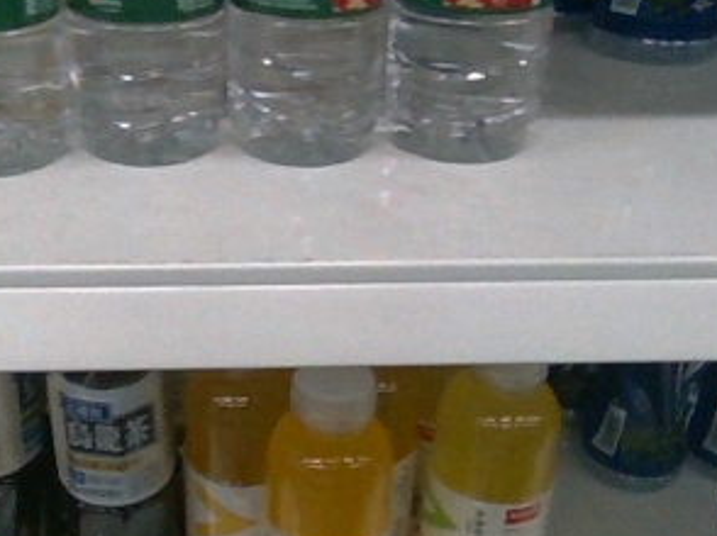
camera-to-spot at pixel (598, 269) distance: 13.9 inches.
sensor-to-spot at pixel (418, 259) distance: 13.6 inches.
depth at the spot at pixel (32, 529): 21.4 inches.
